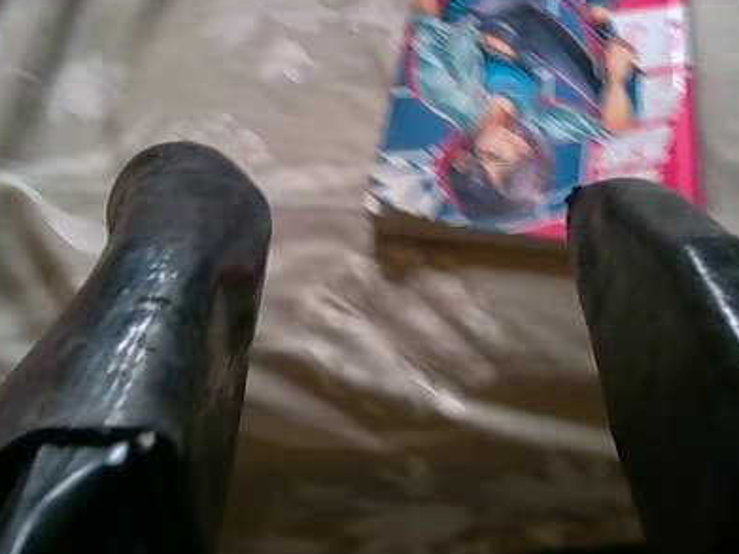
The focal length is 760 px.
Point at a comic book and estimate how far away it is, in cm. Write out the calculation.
Pixel: (541, 74)
Endpoints: (401, 53), (694, 111)
Size in the image = sqrt((694 - 401)^2 + (111 - 53)^2) = 299 px
True size: about 14.0 cm
Depth = focal length * true size / size in the image = 760 * 14.0 / 299 = 35.6 cm
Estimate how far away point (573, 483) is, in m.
0.317
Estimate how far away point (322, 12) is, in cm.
39.4
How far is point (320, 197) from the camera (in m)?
0.334
